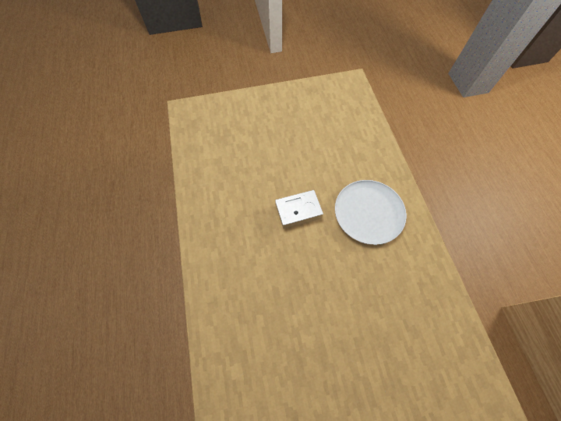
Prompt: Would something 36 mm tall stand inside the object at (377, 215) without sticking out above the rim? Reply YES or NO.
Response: NO.

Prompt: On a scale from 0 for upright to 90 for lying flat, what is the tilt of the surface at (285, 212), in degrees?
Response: 90 degrees.

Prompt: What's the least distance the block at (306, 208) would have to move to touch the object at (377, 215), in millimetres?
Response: 47 mm.

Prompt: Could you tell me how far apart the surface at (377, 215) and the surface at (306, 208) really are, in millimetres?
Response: 260 mm.

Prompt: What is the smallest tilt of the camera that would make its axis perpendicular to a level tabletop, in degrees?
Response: 25 degrees.

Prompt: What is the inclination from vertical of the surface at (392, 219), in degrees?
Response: 90 degrees.

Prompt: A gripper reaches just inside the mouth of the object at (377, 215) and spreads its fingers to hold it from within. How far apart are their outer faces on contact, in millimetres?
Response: 248 mm.

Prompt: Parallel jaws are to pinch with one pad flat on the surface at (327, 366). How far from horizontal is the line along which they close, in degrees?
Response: 90 degrees.

